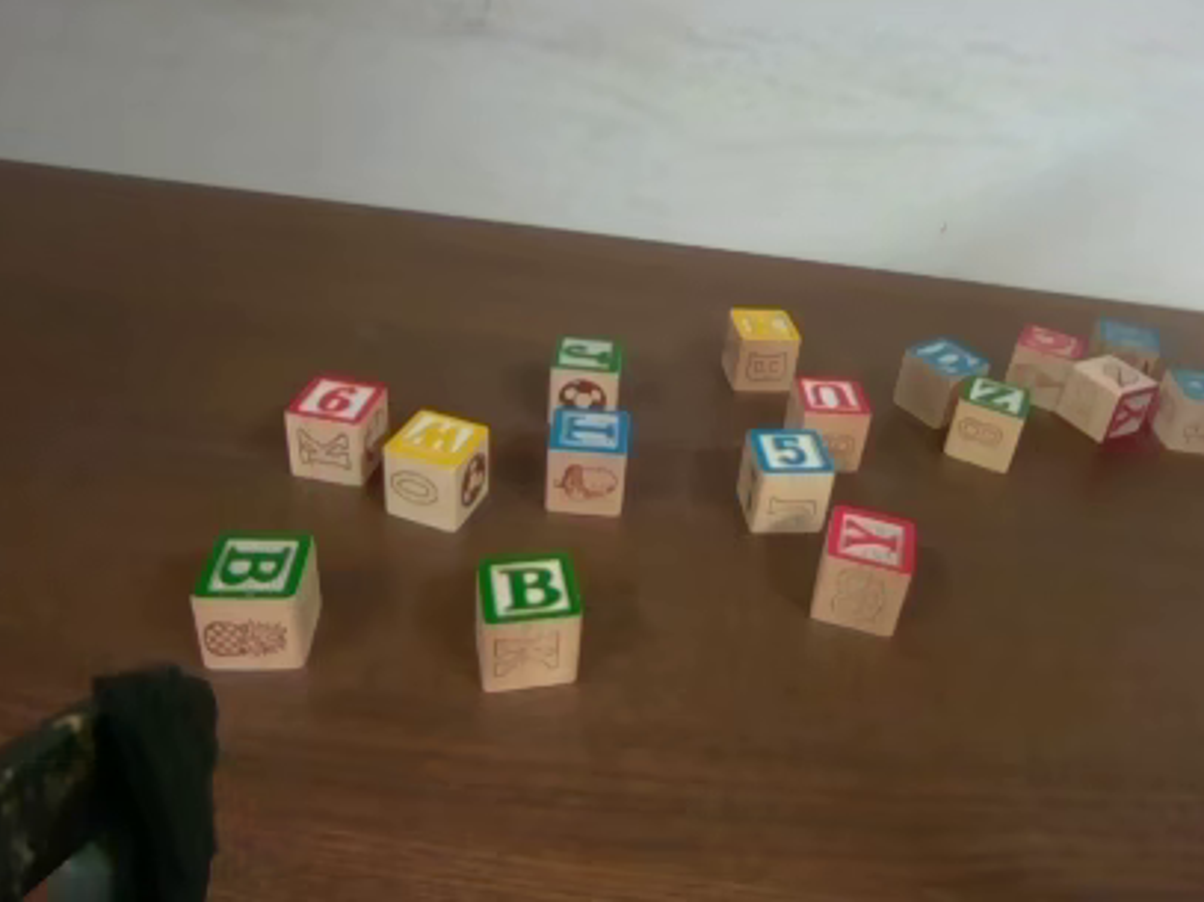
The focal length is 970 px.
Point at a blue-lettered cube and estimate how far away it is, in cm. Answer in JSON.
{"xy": [590, 430], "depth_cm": 37.4}
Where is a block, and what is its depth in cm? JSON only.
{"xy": [255, 592], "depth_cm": 28.2}
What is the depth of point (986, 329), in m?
0.57
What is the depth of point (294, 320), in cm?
48.5
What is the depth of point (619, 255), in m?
0.60
